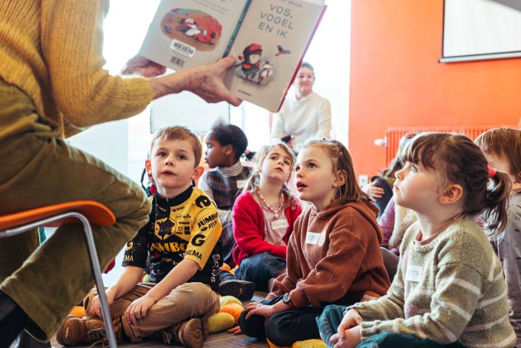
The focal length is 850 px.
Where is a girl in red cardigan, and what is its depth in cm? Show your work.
Position in the image: (264, 217)
Endpoints: (255, 288), (276, 145)
Span in the image = sqrt((276 - 255)^2 + (288 - 145)^2) = 145 px
Real span ≈ 59.0 cm
Depth = focal length * real span / span in the image = 850 * 59.0 / 145 = 345.9 cm
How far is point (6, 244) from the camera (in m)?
2.33
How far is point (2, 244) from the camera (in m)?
2.33
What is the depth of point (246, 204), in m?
3.42
